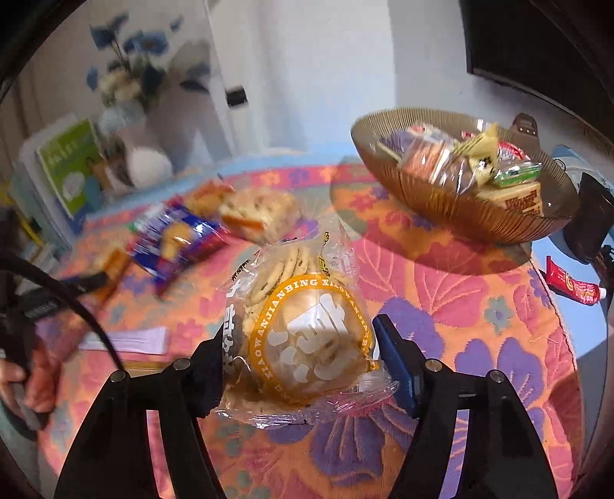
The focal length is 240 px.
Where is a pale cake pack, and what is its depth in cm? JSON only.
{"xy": [261, 211], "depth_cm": 20.6}
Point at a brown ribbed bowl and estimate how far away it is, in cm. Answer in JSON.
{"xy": [434, 196], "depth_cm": 13.9}
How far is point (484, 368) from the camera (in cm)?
10.3
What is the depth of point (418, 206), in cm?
16.3
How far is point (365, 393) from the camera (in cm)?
7.8
